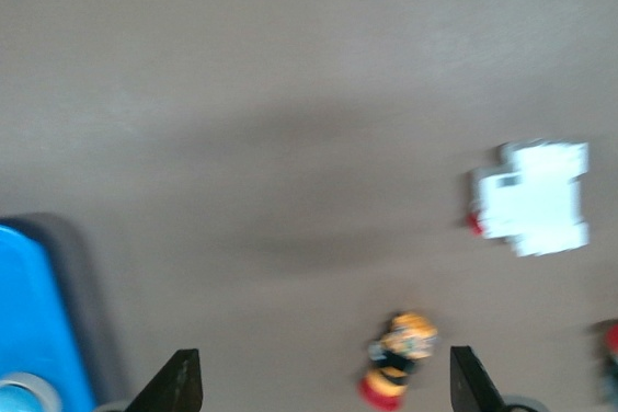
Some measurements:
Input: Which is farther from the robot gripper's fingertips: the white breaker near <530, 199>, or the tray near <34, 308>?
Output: the tray
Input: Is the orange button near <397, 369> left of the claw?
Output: no
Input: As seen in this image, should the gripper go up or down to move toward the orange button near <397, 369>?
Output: down
